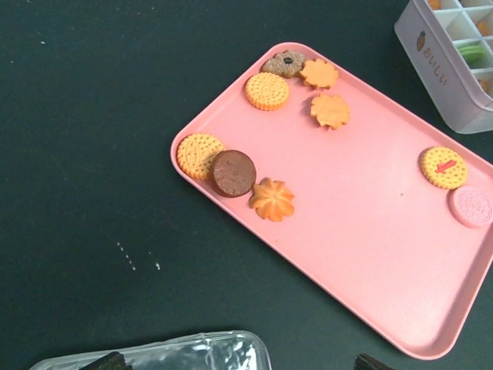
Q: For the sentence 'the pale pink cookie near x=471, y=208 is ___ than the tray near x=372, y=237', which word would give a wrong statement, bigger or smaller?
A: bigger
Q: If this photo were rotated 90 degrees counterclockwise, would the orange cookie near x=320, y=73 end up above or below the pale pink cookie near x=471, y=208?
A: below
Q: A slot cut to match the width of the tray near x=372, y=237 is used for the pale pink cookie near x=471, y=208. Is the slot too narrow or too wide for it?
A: too wide
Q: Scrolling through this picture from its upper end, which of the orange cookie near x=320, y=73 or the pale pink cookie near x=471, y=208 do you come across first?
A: the orange cookie
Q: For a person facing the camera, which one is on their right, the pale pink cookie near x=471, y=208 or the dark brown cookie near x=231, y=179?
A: the dark brown cookie
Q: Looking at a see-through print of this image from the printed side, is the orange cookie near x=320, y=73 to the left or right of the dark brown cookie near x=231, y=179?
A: right
